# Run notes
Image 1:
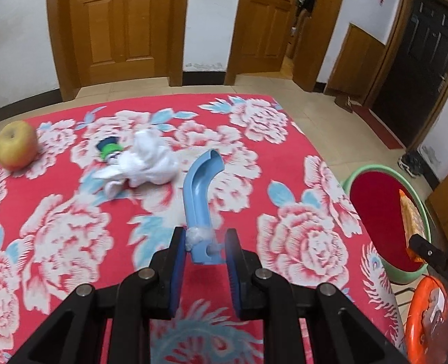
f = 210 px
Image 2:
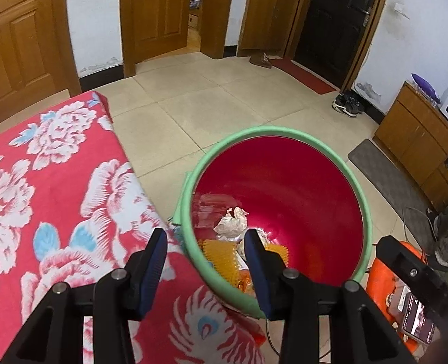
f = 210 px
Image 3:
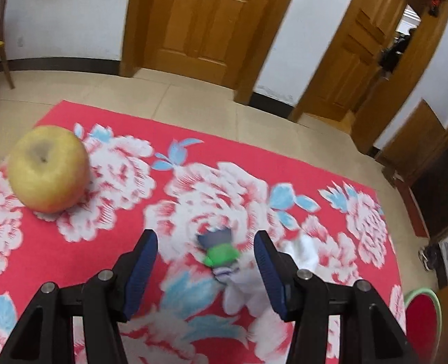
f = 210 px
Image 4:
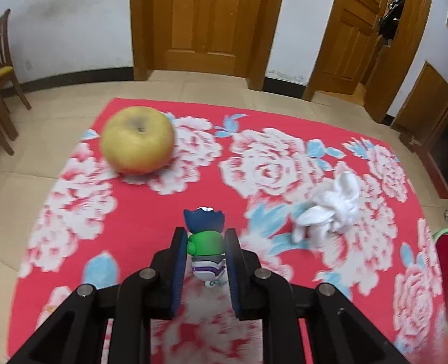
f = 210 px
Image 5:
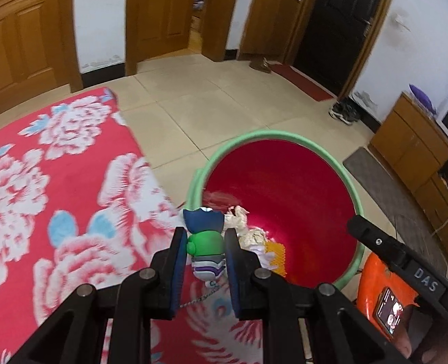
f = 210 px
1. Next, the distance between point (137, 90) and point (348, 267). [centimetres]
148.0 cm
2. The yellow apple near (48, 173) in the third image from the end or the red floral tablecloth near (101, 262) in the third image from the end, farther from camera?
The red floral tablecloth
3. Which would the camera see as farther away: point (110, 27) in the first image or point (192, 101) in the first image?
Point (110, 27) in the first image
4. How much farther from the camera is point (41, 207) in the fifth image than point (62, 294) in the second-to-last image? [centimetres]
3.1 cm
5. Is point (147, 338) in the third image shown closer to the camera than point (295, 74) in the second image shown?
Yes
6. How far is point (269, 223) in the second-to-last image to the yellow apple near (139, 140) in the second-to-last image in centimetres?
14.2 cm
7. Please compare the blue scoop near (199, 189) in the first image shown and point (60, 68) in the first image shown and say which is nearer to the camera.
The blue scoop near (199, 189) in the first image shown
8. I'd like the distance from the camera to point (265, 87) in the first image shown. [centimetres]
173.4 cm
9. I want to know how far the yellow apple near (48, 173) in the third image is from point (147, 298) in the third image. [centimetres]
11.2 cm
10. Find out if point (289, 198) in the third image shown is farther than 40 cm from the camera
No
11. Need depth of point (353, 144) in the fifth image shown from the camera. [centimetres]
142.5 cm
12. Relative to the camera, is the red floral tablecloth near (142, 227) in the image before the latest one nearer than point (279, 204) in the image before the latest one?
Yes
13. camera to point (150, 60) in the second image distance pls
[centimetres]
161.1 cm
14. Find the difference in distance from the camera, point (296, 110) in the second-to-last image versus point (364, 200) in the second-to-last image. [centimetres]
117.9 cm
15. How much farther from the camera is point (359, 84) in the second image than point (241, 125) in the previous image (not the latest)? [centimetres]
136.1 cm
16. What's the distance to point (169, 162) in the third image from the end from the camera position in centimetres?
21.2 cm
